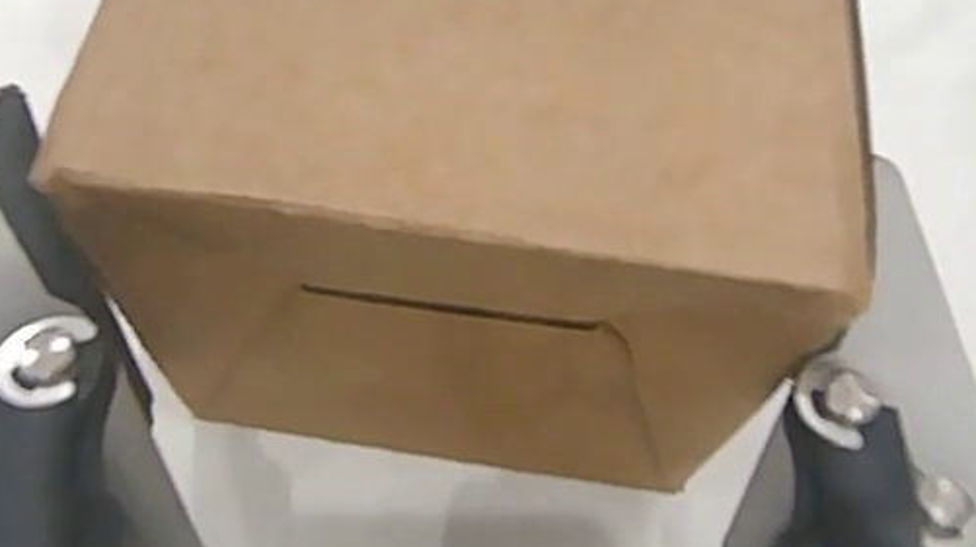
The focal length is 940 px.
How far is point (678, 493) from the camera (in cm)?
15.1
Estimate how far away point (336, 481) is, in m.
0.15
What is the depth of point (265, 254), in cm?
9.2
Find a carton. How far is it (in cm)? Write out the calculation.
Pixel: (476, 45)
Edge pixels: (80, 51), (865, 147)
Span in pixels = sqrt((865 - 80)**2 + (147 - 51)**2) = 791 px
Real span ~ 7.8 cm
Distance = focal length * real span / span in pixels = 940 * 7.8 / 791 = 9.3 cm
